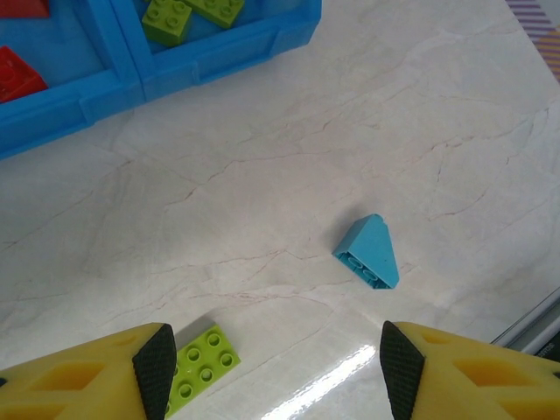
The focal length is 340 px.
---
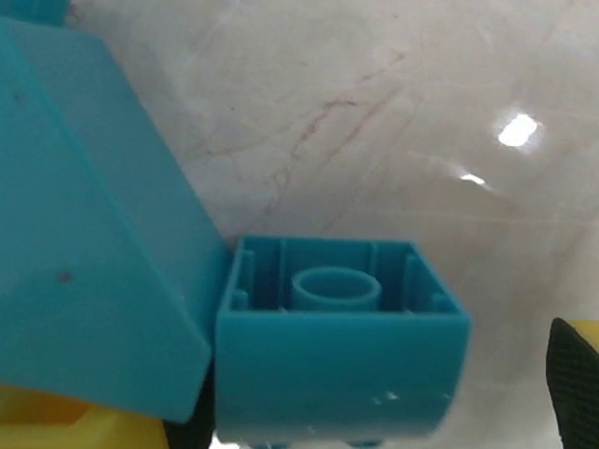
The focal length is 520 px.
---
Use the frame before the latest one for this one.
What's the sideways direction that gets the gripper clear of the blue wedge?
Left.
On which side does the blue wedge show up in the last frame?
Left.
